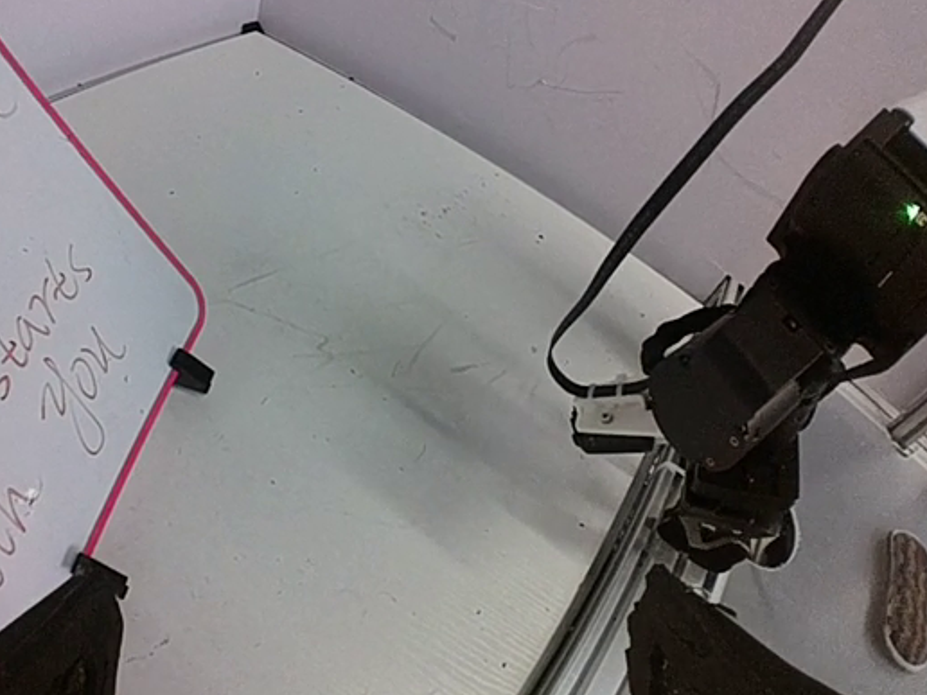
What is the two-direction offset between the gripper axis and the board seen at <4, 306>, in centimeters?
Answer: left by 20.2 and down by 3.8
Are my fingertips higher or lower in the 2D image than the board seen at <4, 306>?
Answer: Lower
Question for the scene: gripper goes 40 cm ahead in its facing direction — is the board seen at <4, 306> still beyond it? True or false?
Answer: False
